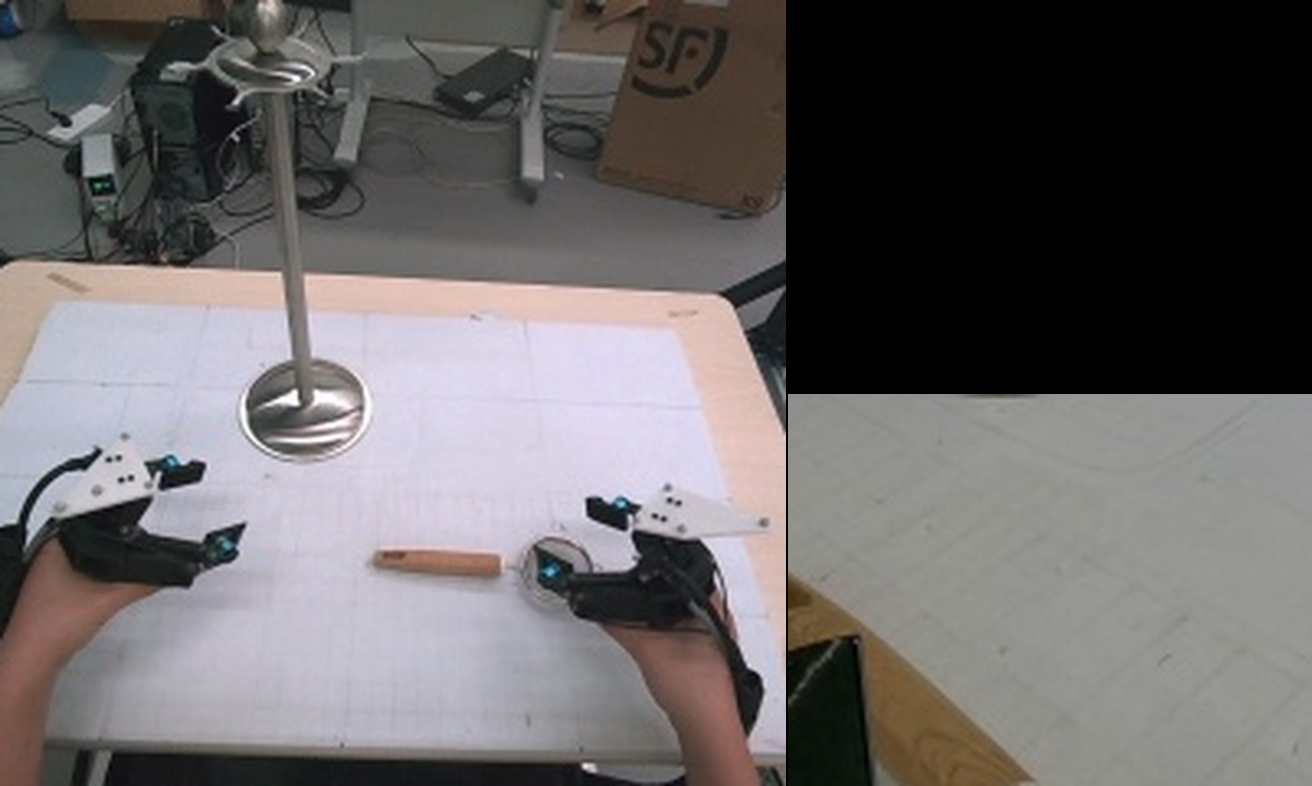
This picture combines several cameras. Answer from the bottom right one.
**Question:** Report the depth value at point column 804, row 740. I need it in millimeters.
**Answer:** Approximately 81mm.

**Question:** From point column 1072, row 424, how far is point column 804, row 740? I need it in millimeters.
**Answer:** The distance is about 239mm.

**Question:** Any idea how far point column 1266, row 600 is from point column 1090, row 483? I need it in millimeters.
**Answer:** approx 81mm

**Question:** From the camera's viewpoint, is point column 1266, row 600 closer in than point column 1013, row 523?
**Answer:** Yep

